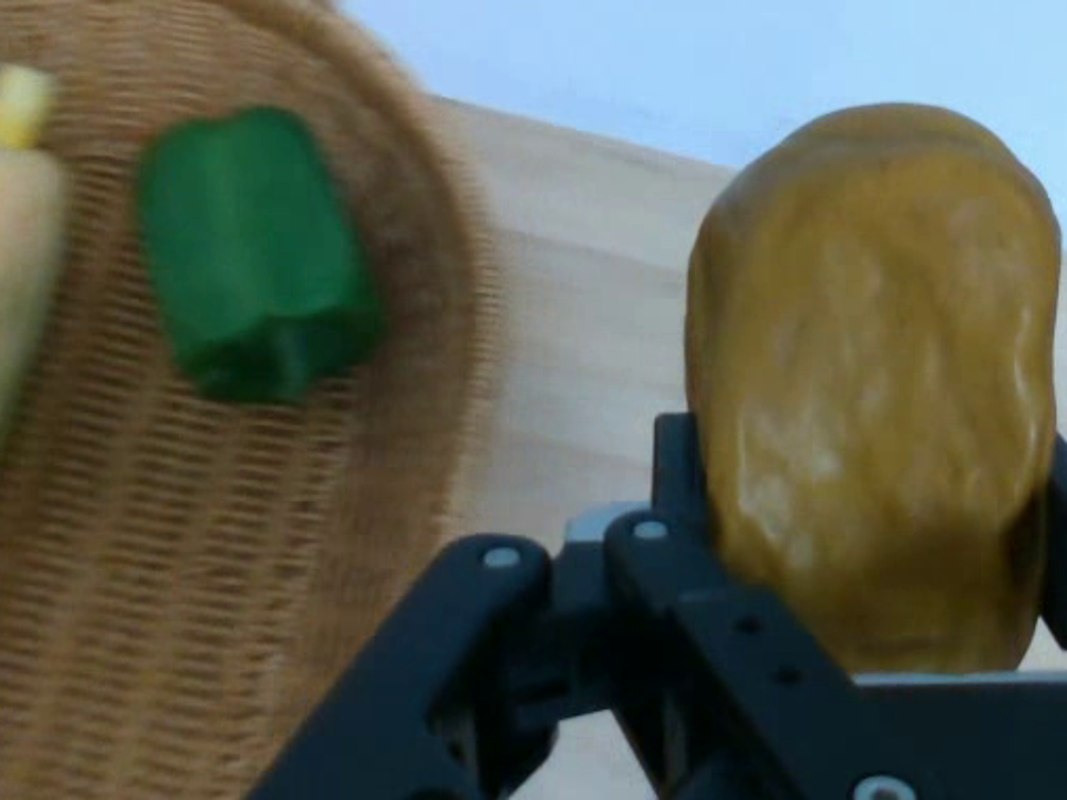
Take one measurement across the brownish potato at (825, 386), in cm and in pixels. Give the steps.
Real span ≈ 4.7 cm
Edge pixels: (689, 383), (1053, 393)
Span in pixels = sqrt((1053 - 689)^2 + (393 - 383)^2) = 364 px
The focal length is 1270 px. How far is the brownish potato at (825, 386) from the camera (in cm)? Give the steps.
Depth = focal length * real span / span in pixels = 1270 * 4.7 / 364 = 16.4 cm
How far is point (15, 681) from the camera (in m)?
0.394
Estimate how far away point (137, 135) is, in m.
0.419
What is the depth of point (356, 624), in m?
0.411
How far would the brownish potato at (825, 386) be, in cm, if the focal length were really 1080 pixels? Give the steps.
Depth = focal length * real span / span in pixels = 1080 * 4.7 / 364 = 13.9 cm
